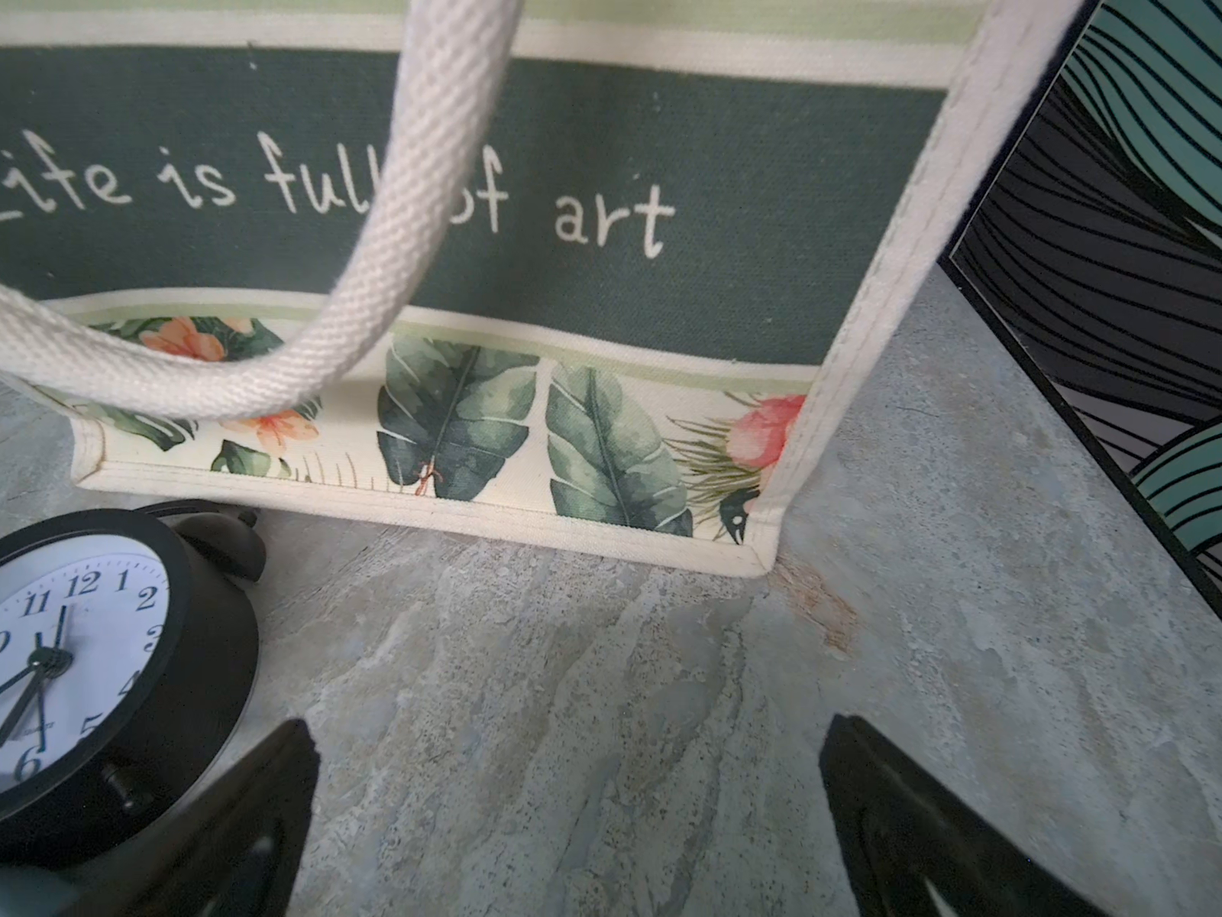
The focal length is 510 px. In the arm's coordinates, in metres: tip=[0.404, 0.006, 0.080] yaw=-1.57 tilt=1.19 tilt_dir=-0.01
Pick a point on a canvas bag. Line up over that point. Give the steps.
Canvas bag: pixel (657, 246)
Going straight down, the gripper lands at: (557, 820)
Offset right in the picture ≈ 0.020 m
Offset up in the picture ≈ 0.088 m
Picture right, in the arm's axes = (cos(yaw), sin(yaw)) = (cos(-1.57), sin(-1.57)) = (0.001, -1.000)
Picture up, in the arm's axes = (-sin(yaw), cos(yaw)) = (1.000, 0.001)
Move = offset right * picture right + offset up * picture up = 0.020 * (0.001, -1.000) + 0.088 * (1.000, 0.001) = (0.088, -0.020) m
Target = tip + move = (0.404, 0.006) + (0.088, -0.020) = (0.492, -0.014) m
Length of the move = sqrt(0.088^2 + (-0.020)^2) = 0.090 m
Already lined up (within 0.02 m)? 0.090 >= 0.02, so no
